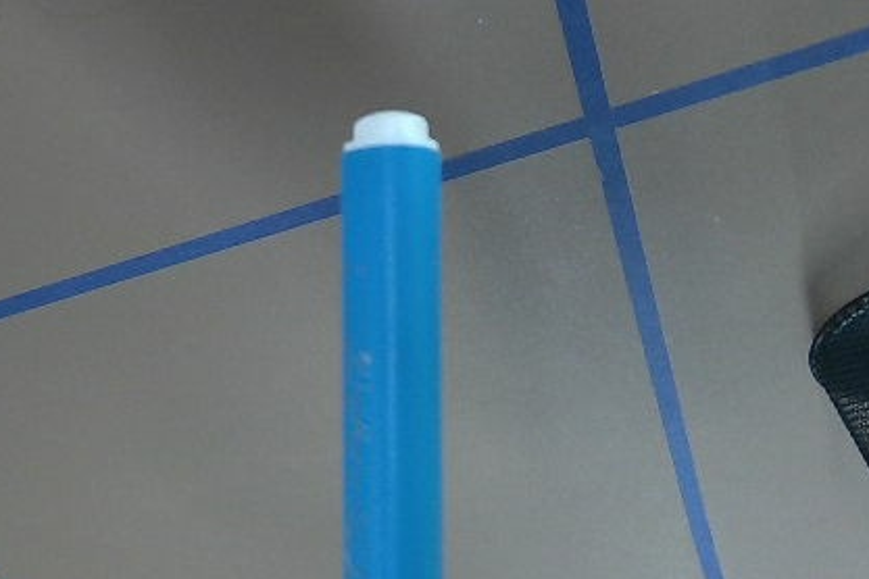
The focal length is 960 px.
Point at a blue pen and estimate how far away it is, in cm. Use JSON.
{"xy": [394, 163], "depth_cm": 12.6}
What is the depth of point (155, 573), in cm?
57.7
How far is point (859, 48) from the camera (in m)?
0.353
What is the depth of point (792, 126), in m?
0.375
